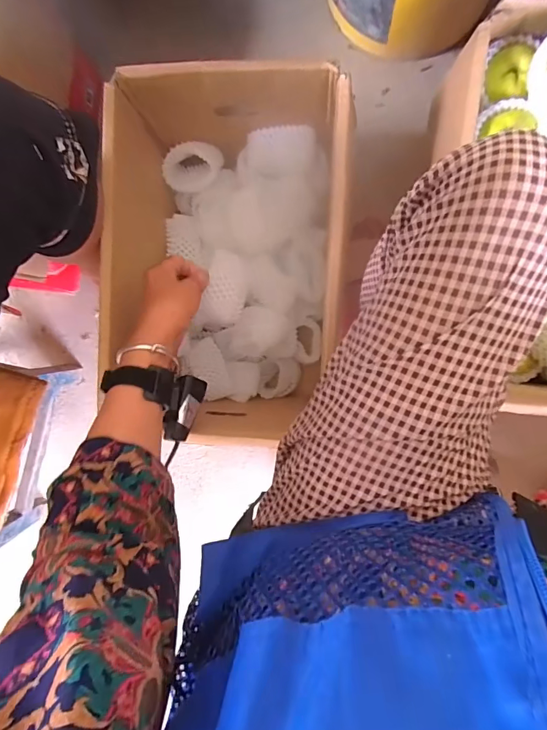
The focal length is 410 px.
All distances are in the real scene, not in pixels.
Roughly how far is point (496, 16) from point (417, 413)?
45.2 cm

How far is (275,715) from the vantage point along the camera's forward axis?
14.6cm

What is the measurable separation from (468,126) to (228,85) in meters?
0.280

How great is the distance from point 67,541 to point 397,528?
214 mm

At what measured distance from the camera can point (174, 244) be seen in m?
0.636

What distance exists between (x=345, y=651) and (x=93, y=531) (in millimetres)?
206

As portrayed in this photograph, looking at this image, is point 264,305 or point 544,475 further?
point 544,475

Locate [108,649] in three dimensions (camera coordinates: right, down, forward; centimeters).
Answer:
(-7.7, 13.3, 19.3)

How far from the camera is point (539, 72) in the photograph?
1.412 feet

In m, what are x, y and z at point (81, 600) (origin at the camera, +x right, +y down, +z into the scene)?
(-0.100, 0.123, 0.215)

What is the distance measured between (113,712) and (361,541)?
0.134 meters

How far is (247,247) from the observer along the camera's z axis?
599mm

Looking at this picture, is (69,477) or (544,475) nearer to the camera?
(69,477)

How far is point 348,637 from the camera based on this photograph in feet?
0.530

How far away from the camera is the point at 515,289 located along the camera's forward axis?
252mm

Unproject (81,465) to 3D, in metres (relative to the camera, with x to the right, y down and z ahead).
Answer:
(-0.149, 0.078, 0.321)

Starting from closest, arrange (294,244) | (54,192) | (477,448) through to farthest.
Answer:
(477,448)
(54,192)
(294,244)

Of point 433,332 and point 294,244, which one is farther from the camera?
point 294,244

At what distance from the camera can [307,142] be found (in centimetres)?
56.6

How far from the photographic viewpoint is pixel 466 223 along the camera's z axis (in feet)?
0.810

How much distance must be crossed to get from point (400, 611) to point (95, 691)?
129mm

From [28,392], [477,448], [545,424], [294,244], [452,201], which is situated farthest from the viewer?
[545,424]

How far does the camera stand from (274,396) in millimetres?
650
